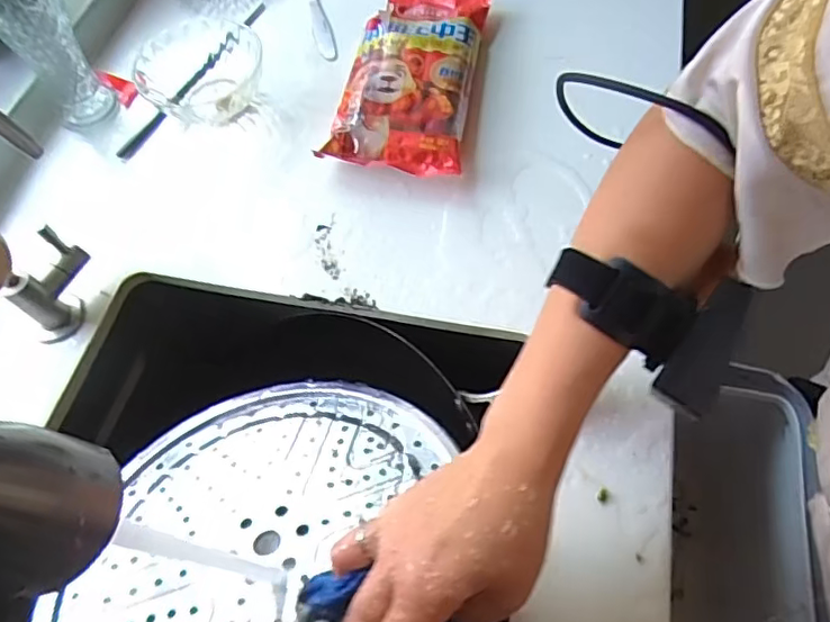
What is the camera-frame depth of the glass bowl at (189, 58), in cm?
60.0
